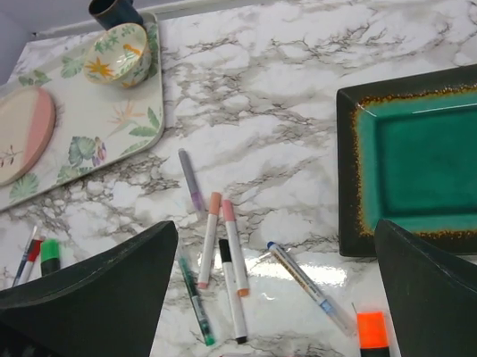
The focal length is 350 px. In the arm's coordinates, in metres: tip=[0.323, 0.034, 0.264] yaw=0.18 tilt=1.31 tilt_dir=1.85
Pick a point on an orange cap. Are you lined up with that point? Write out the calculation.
Orange cap: pixel (370, 321)
Where the gripper would land, going straight down: (363, 294)
Error right in the image: about 0.006 m
Error up in the image: about -0.028 m
Image right, in the arm's axes = (cos(yaw), sin(yaw)) = (cos(0.18), sin(0.18)) = (0.984, 0.179)
Image up, in the arm's axes = (-sin(yaw), cos(yaw)) = (-0.179, 0.984)
Move = error right * image right + error up * image up = 0.006 * (0.984, 0.179) + (-0.028) * (-0.179, 0.984) = (0.011, -0.026) m
Goal = tip + move = (0.323, 0.034) + (0.011, -0.026) = (0.334, 0.008) m
Distance to move = sqrt(0.011^2 + (-0.026)^2) = 0.028 m
Lined up (within 0.02 m)? 0.028 >= 0.02, so no
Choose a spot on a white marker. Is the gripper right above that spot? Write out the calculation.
White marker: pixel (215, 198)
Where the gripper would land, going straight down: (363, 294)
Error right in the image: about -0.179 m
Error up in the image: about 0.128 m
Image right, in the arm's axes = (cos(yaw), sin(yaw)) = (cos(0.18), sin(0.18)) = (0.984, 0.179)
Image up, in the arm's axes = (-sin(yaw), cos(yaw)) = (-0.179, 0.984)
Move = error right * image right + error up * image up = -0.179 * (0.984, 0.179) + 0.128 * (-0.179, 0.984) = (-0.199, 0.094) m
Goal = tip + move = (0.323, 0.034) + (-0.199, 0.094) = (0.124, 0.128) m
Distance to move = sqrt((-0.199)^2 + 0.094^2) = 0.220 m
Lined up (within 0.02 m)? 0.220 >= 0.02, so no
